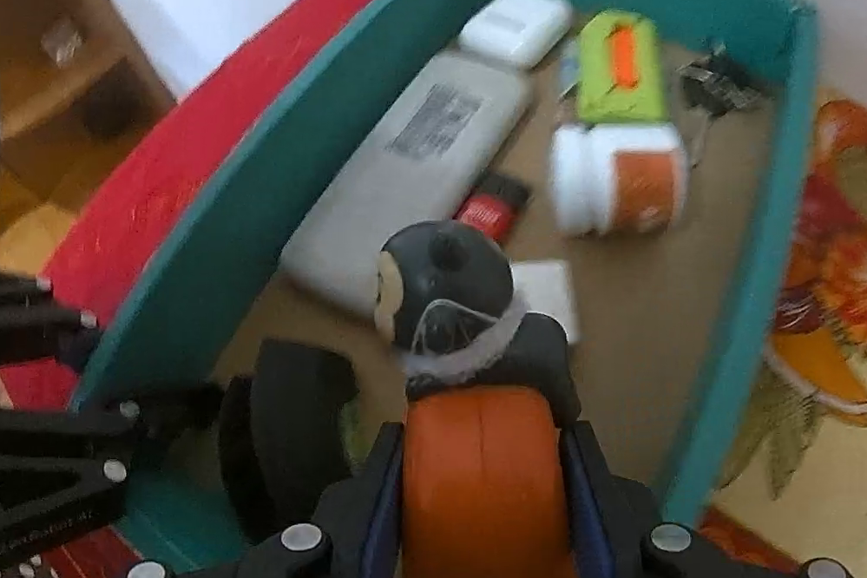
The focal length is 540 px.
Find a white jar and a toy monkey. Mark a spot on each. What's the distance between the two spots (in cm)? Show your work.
White jar: at (613, 176), depth ≈ 18.0 cm
Toy monkey: at (488, 388), depth ≈ 12.0 cm
Gap across the image ≈ 7.7 cm
Depth gap = 18.0 − 12.0 = 6.0 cm
Distance = √(gap across the image² + depth gap²) = √(7.7² + 6.0²) = 9.8 cm
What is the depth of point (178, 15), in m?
0.620
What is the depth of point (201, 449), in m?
0.188
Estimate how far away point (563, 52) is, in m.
0.255
